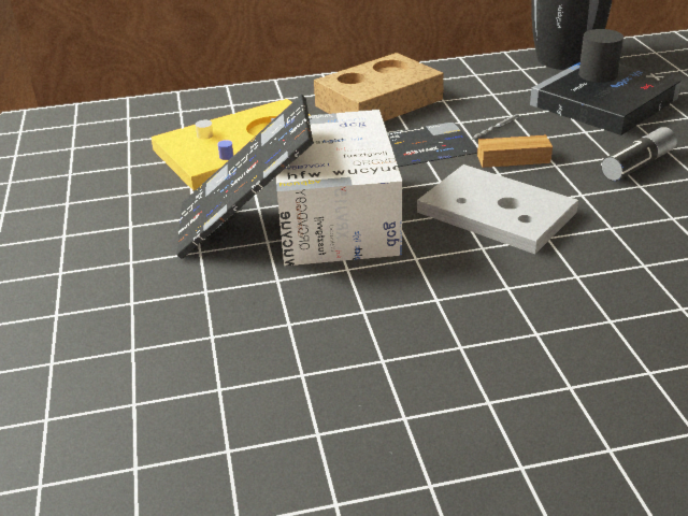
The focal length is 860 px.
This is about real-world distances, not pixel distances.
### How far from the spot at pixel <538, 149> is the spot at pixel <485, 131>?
0.059 m.

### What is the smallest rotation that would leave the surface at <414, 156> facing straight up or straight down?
0°.

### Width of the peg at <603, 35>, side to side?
0.031 m.

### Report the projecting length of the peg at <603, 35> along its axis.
0.033 m.

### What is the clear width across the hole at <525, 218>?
0.010 m.

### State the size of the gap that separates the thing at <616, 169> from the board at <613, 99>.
0.026 m.

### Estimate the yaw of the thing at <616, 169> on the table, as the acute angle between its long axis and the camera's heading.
52°.

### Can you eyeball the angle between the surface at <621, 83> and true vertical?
89°.

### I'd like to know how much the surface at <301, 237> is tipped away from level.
90°.

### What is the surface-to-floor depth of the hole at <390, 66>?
0.007 m.

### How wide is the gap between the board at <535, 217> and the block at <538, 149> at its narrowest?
0.019 m.

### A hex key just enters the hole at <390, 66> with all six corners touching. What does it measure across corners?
0.030 m.

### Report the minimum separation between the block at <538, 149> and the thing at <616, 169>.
0.036 m.

